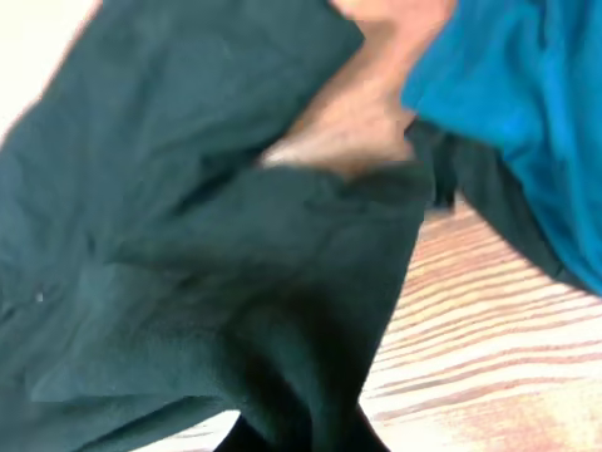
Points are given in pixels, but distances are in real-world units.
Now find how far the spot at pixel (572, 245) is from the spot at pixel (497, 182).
6.7 cm
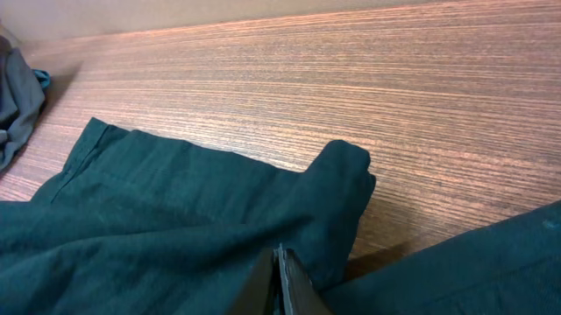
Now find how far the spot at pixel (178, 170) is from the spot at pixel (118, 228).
5.5 cm
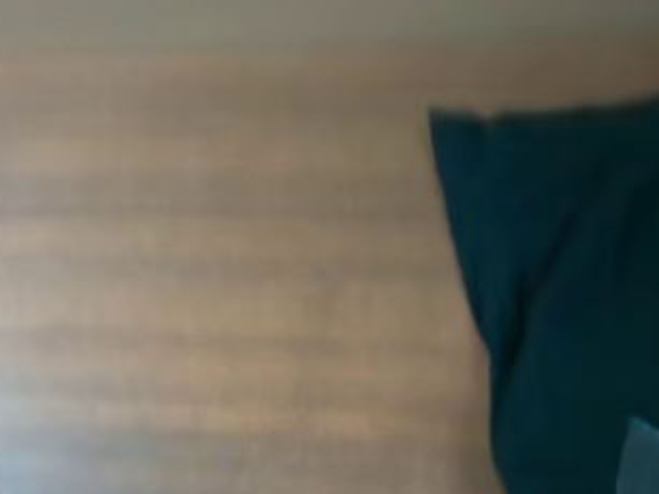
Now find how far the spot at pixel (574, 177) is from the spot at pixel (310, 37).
27.7 cm
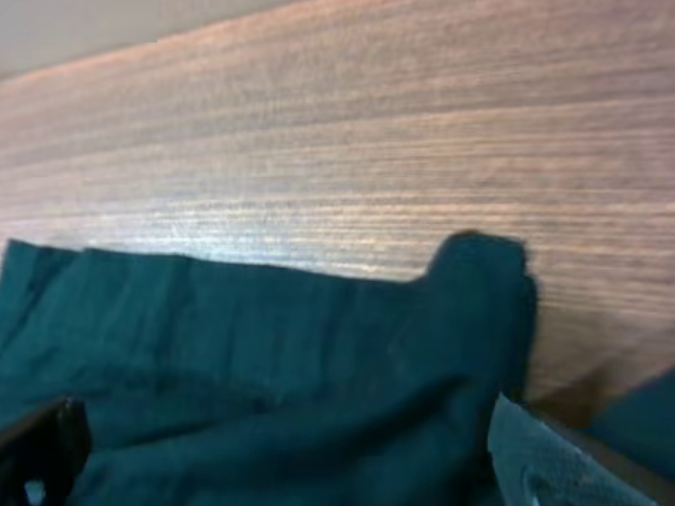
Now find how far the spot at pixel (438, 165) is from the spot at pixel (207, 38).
19.0 cm
